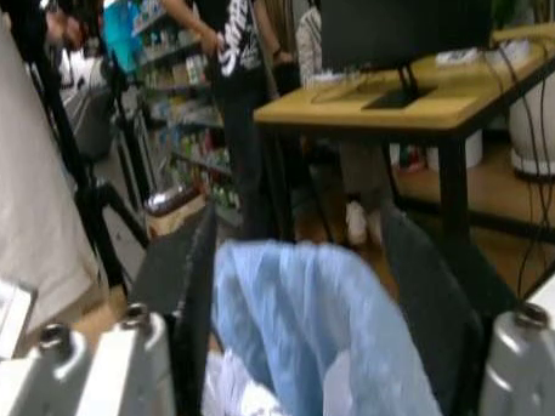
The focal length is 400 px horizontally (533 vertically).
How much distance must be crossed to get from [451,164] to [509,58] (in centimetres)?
38.2

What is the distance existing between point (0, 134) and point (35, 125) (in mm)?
50

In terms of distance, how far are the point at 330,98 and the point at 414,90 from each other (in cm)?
35.9

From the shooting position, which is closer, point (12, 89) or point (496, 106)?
point (12, 89)

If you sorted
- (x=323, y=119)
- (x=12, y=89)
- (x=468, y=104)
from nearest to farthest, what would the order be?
(x=12, y=89)
(x=468, y=104)
(x=323, y=119)

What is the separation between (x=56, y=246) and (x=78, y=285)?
0.199 feet

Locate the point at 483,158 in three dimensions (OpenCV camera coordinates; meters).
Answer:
(1.390, -0.250, 2.705)

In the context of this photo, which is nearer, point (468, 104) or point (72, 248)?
point (72, 248)

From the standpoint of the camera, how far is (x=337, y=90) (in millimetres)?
1659

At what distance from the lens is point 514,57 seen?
1.227 metres

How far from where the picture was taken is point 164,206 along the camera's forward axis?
2115mm

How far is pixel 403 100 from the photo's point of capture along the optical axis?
1254mm

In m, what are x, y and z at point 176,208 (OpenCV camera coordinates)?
(-0.561, 0.000, 2.169)

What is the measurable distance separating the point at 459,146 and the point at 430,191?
1.576 meters

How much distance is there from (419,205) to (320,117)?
1.070m

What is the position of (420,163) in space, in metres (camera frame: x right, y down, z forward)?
(1.010, -0.236, 2.823)

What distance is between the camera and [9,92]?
21.28 inches

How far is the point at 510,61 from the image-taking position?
121.6 cm

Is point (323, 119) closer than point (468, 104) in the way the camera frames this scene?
No

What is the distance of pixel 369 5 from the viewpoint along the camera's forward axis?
1.253m

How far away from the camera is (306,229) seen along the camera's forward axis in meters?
2.572

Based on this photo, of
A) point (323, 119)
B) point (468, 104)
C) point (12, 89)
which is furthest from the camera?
point (323, 119)

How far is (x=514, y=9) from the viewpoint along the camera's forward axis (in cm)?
222.0
